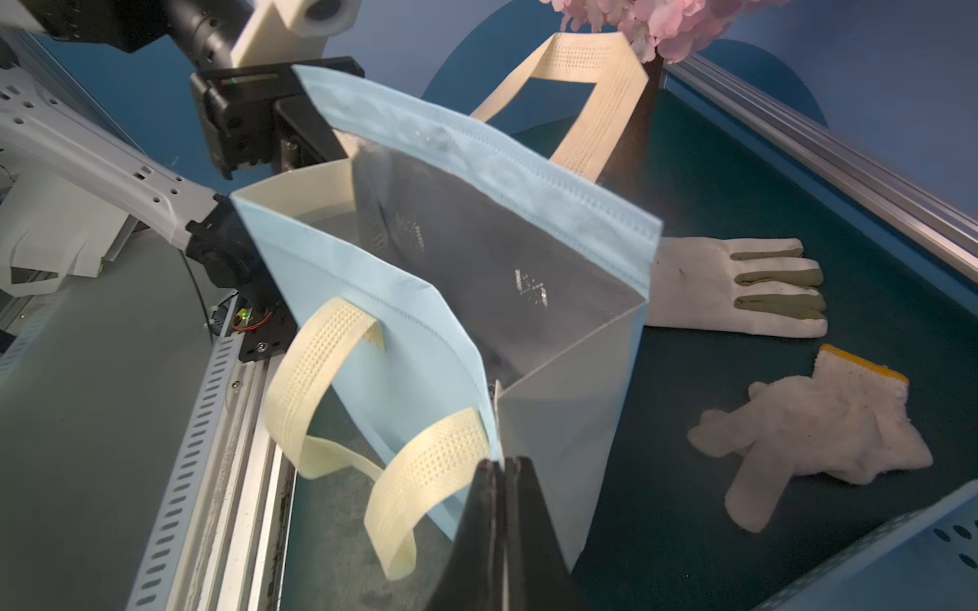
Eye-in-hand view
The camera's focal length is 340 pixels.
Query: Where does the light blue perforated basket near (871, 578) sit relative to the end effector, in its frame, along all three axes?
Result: 0.235 m right, then 0.159 m down, then 0.054 m forward
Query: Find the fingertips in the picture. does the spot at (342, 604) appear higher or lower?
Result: lower
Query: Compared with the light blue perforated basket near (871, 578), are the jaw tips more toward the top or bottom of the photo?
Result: top
